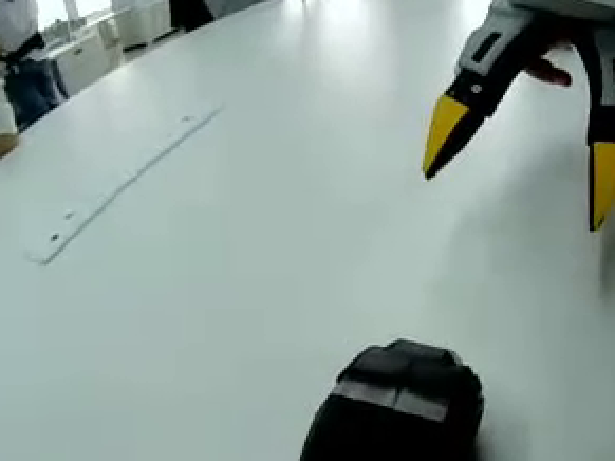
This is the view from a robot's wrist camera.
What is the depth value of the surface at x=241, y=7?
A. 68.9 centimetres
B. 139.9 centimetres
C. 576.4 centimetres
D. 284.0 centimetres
B
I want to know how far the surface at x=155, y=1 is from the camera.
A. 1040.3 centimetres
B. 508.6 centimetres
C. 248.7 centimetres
B
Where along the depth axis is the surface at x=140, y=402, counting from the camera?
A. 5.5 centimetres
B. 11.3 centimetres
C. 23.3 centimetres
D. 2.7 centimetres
C
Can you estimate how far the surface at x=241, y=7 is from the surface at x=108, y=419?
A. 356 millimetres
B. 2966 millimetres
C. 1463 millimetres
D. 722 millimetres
C
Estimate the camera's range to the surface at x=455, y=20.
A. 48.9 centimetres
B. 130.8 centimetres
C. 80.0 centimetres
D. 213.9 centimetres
C
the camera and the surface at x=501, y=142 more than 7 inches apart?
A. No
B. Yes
B
